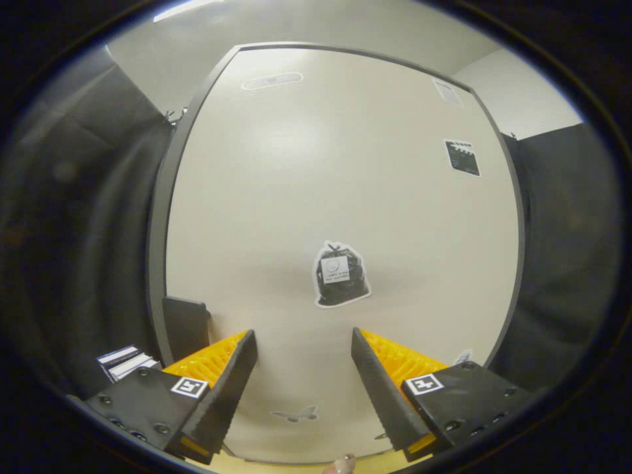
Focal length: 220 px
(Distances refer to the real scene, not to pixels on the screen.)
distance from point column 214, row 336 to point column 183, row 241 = 3.8 inches
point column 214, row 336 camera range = 5.7 inches
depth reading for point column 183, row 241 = 6.2 inches
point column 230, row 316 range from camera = 5.8 inches
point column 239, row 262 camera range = 6.1 inches
